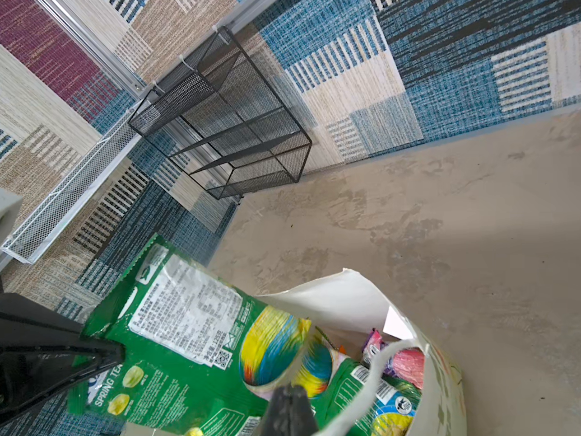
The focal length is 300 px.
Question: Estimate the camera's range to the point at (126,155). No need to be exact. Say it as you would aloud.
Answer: eight hundred forty-one millimetres

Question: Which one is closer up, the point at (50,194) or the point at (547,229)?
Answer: the point at (547,229)

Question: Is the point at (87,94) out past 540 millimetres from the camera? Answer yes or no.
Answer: yes

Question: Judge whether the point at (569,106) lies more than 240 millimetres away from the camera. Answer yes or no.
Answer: yes

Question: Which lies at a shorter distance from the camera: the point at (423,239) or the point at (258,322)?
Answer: the point at (258,322)

